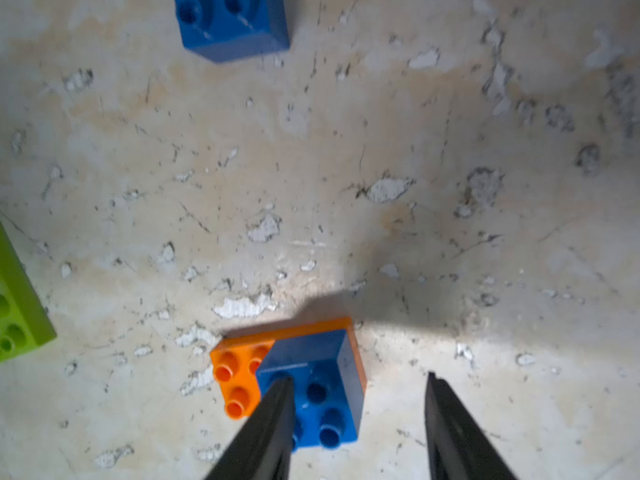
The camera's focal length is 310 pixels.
Operator: Which side edge of the image, left or right, would the lime-green brick at (21, 331) reach if pushed sideways along the longest route out?
Robot: right
Operator: After releasing the lime-green brick at (21, 331), which way in the camera image should the wrist move to get to the orange brick at (238, 355), right or left?
Robot: right
Operator: Turned upside down, would this picture show the orange brick at (238, 355) on the gripper's right?
Robot: yes
